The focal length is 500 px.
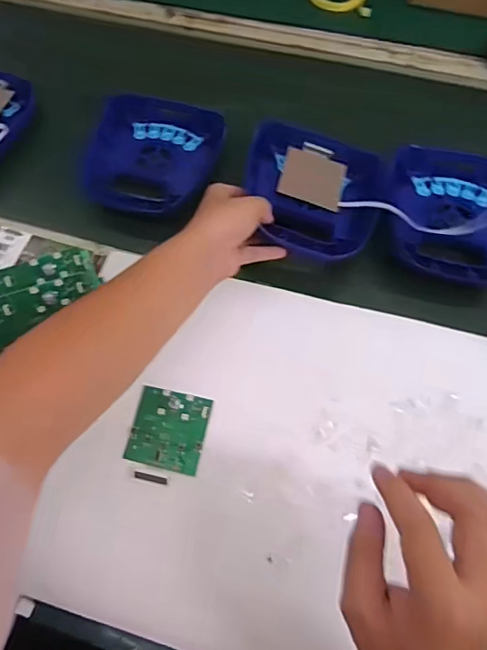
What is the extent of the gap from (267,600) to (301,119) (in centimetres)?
69.1

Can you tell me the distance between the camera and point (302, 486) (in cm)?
48.4

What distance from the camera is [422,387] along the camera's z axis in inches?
21.15

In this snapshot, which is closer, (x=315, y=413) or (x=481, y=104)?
(x=315, y=413)

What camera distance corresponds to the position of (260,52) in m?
0.786

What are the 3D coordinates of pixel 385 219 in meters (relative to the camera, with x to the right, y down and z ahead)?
(0.160, -0.122, 0.600)

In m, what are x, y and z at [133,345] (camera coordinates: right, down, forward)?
(-0.090, 0.016, 0.396)

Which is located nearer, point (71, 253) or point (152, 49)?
point (71, 253)

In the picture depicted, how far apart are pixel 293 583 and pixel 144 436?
190mm

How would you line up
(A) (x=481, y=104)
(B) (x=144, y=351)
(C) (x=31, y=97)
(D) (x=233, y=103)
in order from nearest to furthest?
(B) (x=144, y=351)
(C) (x=31, y=97)
(A) (x=481, y=104)
(D) (x=233, y=103)

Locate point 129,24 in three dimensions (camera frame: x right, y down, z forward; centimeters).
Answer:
(-17.9, -46.3, 75.8)

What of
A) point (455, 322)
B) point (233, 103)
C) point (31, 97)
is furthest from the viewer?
point (233, 103)

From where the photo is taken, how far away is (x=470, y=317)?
57.9cm

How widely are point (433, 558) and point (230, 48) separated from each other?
2.476 ft

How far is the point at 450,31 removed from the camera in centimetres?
78.1

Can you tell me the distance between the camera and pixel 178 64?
787 mm

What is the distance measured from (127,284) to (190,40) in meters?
0.555

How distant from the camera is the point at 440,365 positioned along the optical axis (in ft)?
1.782

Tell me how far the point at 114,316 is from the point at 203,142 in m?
0.364

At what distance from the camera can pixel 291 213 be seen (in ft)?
1.965

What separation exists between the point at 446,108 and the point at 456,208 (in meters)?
0.208

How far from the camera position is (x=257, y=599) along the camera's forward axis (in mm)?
442

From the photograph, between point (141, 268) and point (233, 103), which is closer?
point (141, 268)
